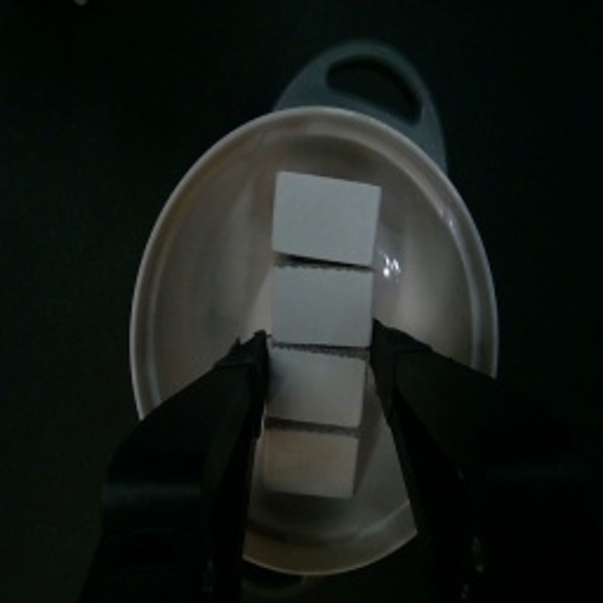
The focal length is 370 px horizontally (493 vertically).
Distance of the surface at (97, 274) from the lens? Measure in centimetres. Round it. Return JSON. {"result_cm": 16}
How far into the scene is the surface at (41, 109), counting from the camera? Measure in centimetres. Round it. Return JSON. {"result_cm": 15}
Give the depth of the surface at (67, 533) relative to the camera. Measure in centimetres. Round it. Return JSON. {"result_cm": 18}
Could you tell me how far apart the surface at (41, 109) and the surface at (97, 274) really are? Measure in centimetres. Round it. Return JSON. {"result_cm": 5}
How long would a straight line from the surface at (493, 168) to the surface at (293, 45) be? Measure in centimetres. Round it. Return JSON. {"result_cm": 9}
